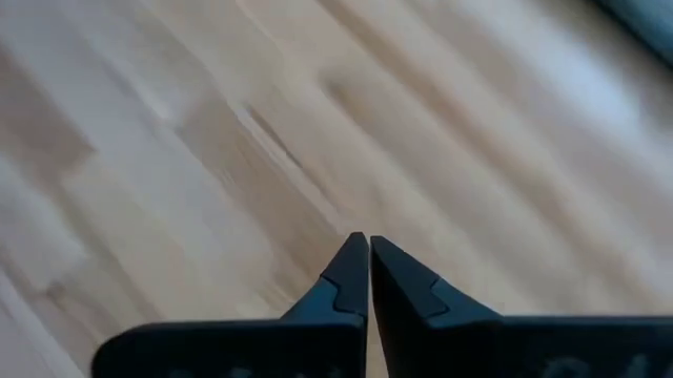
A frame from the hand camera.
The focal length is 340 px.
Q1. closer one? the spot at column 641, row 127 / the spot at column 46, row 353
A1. the spot at column 46, row 353

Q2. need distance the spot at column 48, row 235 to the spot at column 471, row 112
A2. about 0.291 m

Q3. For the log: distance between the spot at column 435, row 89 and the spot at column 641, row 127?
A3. about 0.153 m

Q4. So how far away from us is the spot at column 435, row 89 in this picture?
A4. about 0.244 m

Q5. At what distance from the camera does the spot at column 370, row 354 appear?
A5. about 0.210 m

